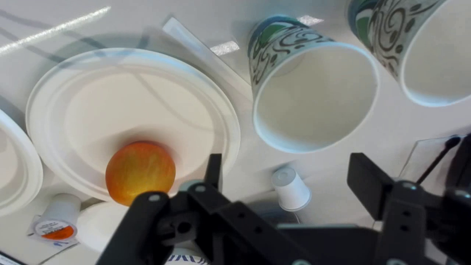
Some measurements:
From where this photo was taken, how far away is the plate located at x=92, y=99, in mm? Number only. 278
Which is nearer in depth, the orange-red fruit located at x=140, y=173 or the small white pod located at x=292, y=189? orange-red fruit
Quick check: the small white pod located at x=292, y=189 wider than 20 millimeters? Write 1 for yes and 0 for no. 1
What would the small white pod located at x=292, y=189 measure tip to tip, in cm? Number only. 6.1
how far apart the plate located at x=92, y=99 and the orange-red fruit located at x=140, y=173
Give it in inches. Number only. 3.6
